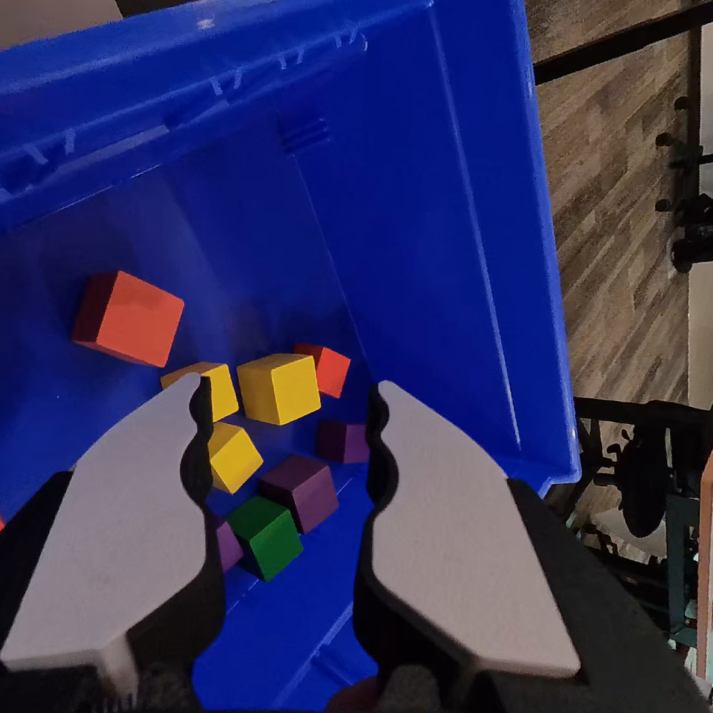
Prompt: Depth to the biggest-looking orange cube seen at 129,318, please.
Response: I'd estimate 0.150 m.

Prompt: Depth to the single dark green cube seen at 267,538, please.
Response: I'd estimate 0.198 m.

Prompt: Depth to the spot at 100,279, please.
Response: I'd estimate 0.156 m.

